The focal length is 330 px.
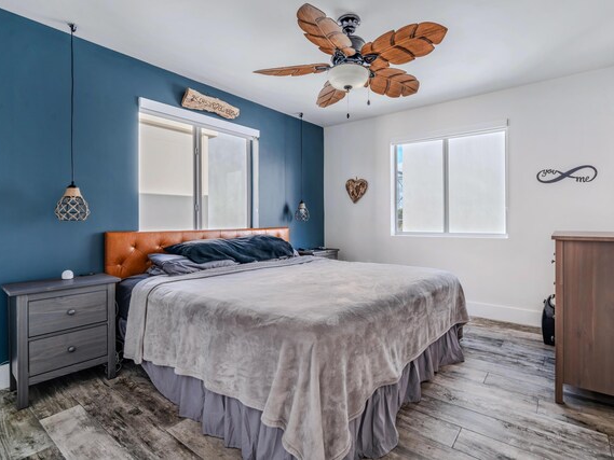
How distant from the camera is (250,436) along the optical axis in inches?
63.2

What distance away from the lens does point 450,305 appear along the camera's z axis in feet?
8.59

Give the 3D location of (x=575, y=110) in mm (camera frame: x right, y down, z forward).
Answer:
(2787, -1240, 3333)

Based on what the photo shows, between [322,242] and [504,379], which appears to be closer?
[504,379]

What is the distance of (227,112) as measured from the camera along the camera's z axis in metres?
3.86

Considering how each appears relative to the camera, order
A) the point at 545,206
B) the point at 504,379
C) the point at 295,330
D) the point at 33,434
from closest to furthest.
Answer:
the point at 295,330
the point at 33,434
the point at 504,379
the point at 545,206

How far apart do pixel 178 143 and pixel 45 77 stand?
3.86 ft

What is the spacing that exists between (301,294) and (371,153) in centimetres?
341

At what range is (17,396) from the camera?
2.11 metres

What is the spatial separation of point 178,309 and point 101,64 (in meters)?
2.29

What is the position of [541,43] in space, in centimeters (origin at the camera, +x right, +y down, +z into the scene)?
(199, -159, 275)

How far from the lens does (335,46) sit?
2.14m

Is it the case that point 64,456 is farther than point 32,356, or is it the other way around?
point 32,356

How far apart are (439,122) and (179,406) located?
4139mm

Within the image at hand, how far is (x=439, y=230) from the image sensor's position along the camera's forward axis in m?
4.41

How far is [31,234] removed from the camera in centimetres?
256

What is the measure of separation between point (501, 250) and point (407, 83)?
2.40 metres

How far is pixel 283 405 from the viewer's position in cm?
142

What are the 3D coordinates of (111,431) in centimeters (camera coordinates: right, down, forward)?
(-107, 111, 188)

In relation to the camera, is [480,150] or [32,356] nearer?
[32,356]

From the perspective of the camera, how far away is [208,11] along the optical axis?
2413mm

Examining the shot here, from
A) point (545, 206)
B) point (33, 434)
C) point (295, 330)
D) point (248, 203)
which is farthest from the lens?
point (248, 203)

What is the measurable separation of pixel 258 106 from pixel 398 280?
3050 mm
